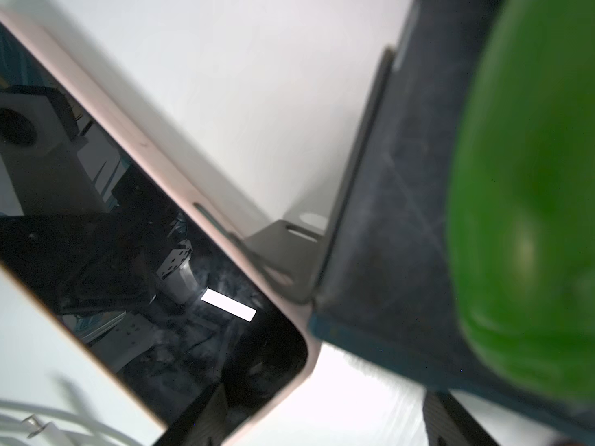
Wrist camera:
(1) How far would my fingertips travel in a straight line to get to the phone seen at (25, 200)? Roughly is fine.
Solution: 13 centimeters.
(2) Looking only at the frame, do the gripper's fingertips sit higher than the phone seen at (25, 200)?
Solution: No.
